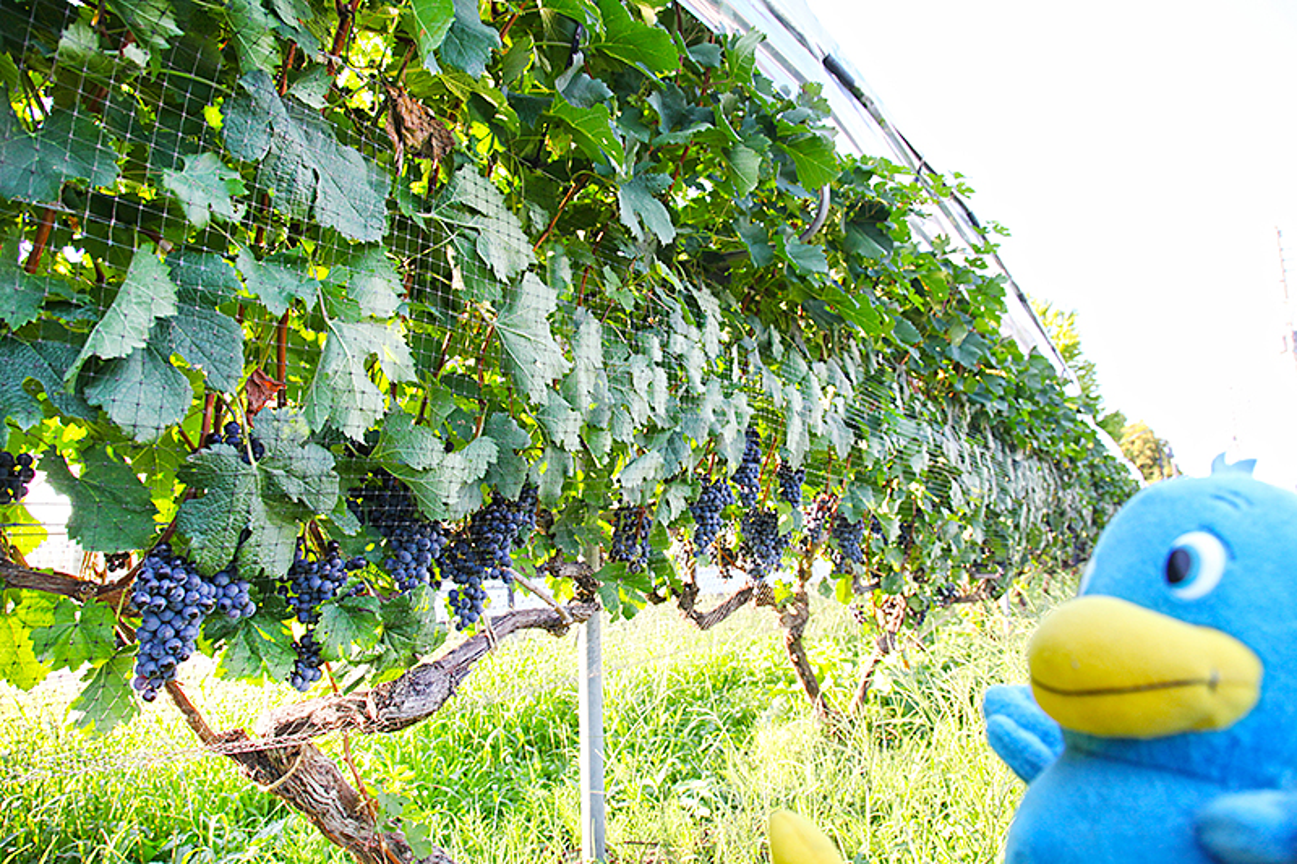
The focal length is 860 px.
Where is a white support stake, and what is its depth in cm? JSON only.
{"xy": [590, 733], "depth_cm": 139.2}
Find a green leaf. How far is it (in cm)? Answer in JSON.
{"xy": [307, 162], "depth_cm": 61.5}
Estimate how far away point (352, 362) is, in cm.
61.5
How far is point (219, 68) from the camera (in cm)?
60.0
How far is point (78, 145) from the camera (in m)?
0.530
